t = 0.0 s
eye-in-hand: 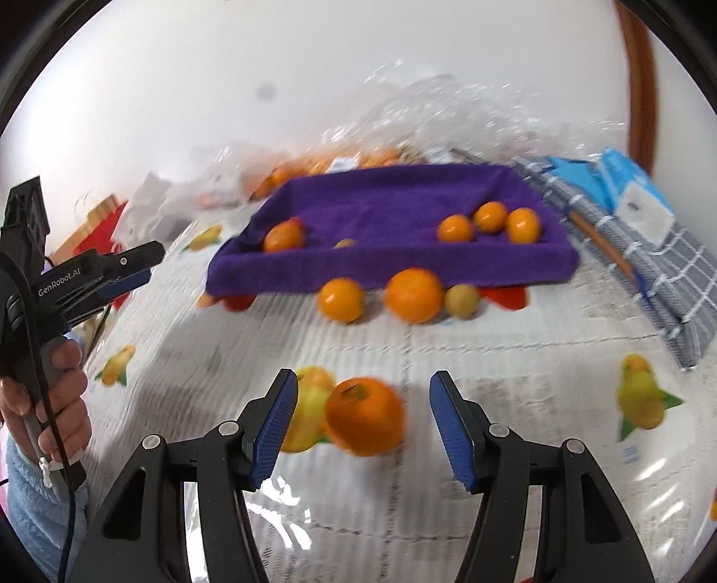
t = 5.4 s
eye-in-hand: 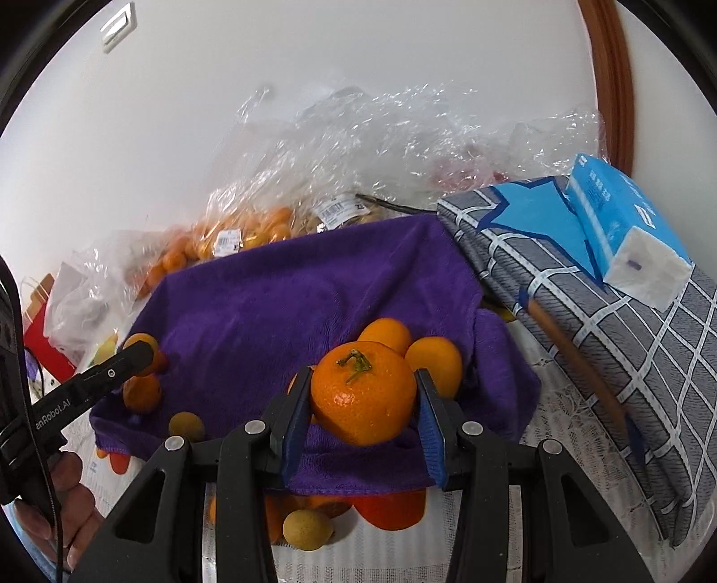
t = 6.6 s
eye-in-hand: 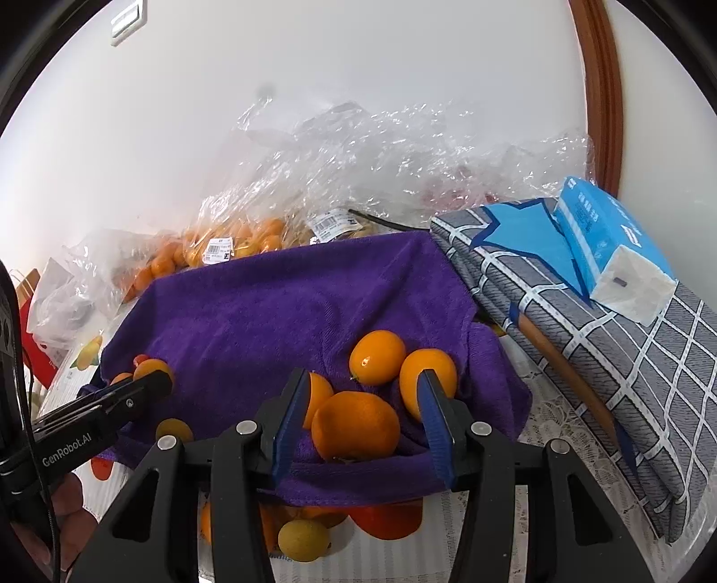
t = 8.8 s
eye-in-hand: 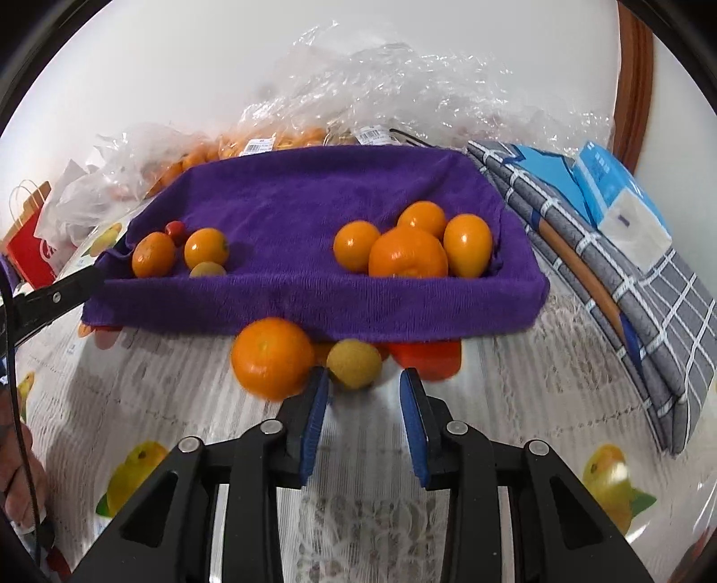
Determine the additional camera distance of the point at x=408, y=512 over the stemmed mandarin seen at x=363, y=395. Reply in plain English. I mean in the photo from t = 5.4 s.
The depth of the point at x=408, y=512 minus the depth of the stemmed mandarin seen at x=363, y=395 comes out to 0.8 inches.
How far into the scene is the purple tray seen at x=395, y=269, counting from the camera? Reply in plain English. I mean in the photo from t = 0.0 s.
The camera sees the purple tray seen at x=395, y=269 at a depth of 8.3 inches.
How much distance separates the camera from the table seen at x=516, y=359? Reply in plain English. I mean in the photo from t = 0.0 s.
The table seen at x=516, y=359 lies at roughly 6.3 inches from the camera.
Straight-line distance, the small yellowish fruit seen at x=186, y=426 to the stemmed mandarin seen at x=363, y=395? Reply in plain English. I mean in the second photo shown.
The distance from the small yellowish fruit seen at x=186, y=426 to the stemmed mandarin seen at x=363, y=395 is 5.4 inches.
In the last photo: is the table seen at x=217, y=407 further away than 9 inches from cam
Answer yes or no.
No
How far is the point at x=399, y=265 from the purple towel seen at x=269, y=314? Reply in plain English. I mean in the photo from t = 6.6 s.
Straight-line distance, the point at x=399, y=265 to the purple towel seen at x=269, y=314: 4.8 inches.
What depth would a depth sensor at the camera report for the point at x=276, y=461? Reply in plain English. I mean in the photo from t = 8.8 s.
The point at x=276, y=461 is at a depth of 2.5 inches.
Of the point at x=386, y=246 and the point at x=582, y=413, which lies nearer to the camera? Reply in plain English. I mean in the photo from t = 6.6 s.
Of the point at x=386, y=246 and the point at x=582, y=413, the shallower in depth is the point at x=582, y=413.
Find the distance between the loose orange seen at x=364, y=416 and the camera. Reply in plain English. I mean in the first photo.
From the lens, the loose orange seen at x=364, y=416 is about 4.7 inches away.
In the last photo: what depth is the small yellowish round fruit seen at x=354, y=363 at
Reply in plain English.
The small yellowish round fruit seen at x=354, y=363 appears at a camera distance of 4.6 inches.
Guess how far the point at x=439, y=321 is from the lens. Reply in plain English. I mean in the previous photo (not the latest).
The camera is separated from the point at x=439, y=321 by 7.4 inches.
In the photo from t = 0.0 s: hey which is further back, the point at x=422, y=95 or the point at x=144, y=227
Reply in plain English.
Measured from the camera, the farther of the point at x=422, y=95 and the point at x=144, y=227 is the point at x=144, y=227.
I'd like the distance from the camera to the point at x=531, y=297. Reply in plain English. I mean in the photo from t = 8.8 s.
The distance between the lens and the point at x=531, y=297 is 4.9 inches.
